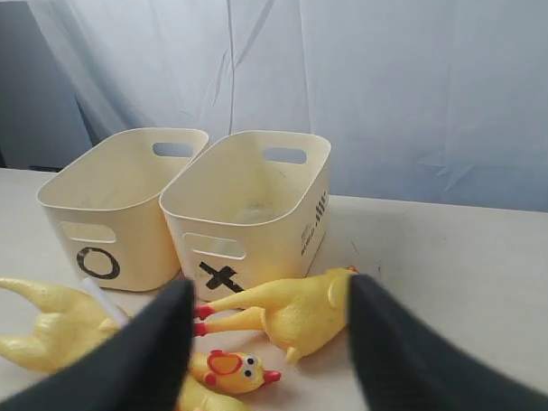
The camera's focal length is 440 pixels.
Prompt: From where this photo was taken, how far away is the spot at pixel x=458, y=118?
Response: Roughly 764 mm

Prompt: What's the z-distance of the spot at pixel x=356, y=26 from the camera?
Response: Roughly 737 mm

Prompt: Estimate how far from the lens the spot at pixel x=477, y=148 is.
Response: Roughly 781 mm

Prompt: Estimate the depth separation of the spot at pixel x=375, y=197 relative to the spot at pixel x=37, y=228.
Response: Roughly 132 mm

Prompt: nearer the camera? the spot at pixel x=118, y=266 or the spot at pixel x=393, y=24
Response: The spot at pixel x=118, y=266

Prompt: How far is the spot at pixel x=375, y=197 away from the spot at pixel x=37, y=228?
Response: Roughly 633 mm

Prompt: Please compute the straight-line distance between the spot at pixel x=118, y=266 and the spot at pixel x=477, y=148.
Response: Roughly 617 mm

